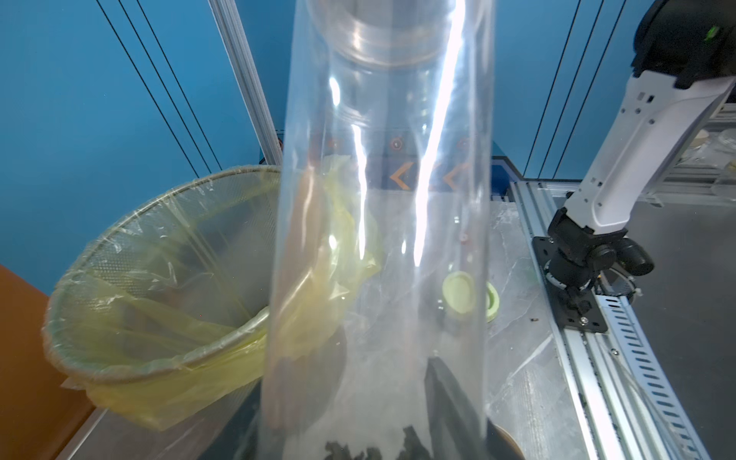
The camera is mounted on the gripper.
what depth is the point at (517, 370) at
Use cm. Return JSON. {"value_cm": 39.9}
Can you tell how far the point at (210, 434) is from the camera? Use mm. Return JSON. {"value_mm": 385}
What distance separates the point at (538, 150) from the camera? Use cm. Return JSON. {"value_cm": 67.2}
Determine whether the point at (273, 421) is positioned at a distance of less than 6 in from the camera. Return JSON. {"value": true}
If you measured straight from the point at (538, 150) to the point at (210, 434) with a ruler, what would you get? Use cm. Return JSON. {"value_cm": 88.7}
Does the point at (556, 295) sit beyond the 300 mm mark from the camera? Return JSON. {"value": true}
